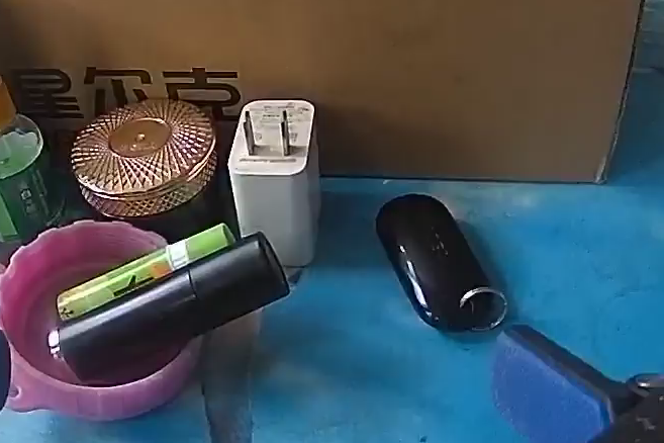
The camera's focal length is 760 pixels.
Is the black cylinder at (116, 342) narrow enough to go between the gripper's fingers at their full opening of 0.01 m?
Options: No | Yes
No
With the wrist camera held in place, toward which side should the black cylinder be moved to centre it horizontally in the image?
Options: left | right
right
